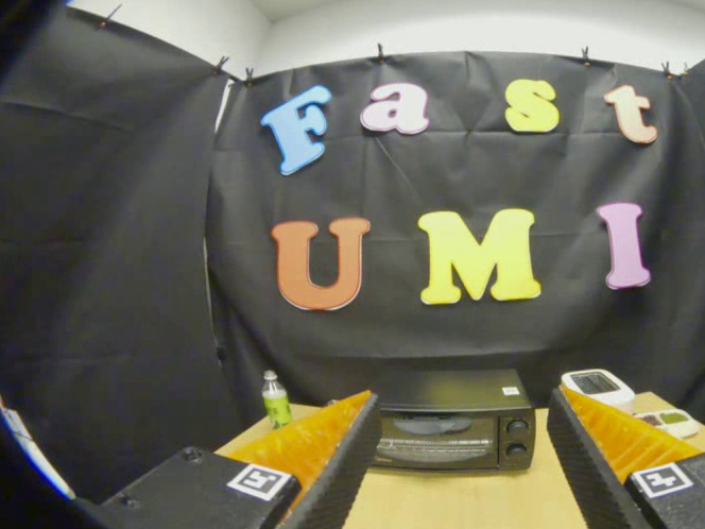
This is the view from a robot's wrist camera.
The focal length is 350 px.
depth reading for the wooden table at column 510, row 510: 0.39 metres
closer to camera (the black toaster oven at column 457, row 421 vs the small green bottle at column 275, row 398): the black toaster oven
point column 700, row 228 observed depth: 0.72 metres
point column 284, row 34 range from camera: 1.40 metres
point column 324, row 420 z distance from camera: 0.12 metres
